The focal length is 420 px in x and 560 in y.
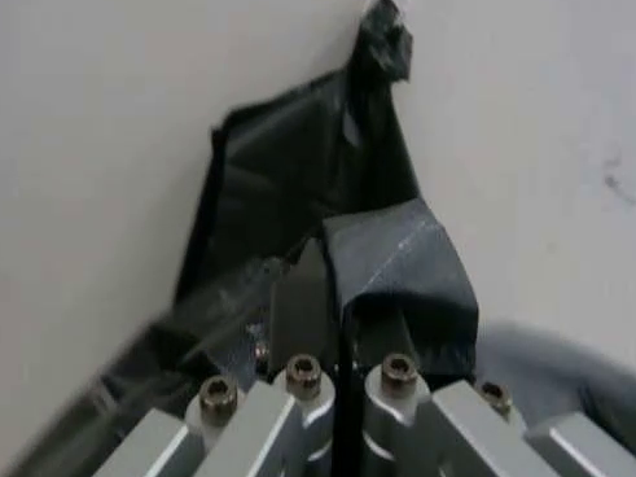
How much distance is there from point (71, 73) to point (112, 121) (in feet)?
0.15

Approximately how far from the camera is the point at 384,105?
499 millimetres

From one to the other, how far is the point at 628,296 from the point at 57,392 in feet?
3.32

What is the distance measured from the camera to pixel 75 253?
0.41 m

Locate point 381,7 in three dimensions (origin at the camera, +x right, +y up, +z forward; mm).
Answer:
(70, 192, 481)

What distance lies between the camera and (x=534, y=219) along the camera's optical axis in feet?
2.30

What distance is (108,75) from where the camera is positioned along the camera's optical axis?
15.27 inches

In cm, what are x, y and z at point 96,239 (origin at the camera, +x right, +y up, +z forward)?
(-22.8, -0.1, 41.6)

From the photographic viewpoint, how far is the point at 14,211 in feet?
1.24

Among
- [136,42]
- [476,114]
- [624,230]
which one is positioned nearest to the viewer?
[136,42]

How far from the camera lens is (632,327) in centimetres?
91.9

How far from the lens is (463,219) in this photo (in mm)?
633

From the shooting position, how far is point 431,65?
545 mm

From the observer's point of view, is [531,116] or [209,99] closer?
[209,99]

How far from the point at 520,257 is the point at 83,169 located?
0.64 meters

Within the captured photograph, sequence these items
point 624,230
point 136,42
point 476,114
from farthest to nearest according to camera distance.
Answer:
1. point 624,230
2. point 476,114
3. point 136,42

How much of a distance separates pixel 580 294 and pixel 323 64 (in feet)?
2.04

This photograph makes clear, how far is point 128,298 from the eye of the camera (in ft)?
1.46

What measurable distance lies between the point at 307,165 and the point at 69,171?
0.788 feet

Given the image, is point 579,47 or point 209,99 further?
point 579,47

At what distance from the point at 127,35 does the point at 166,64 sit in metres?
0.04

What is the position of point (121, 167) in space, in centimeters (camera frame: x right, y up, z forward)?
(-19.8, 5.3, 41.1)

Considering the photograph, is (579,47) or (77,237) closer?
(77,237)
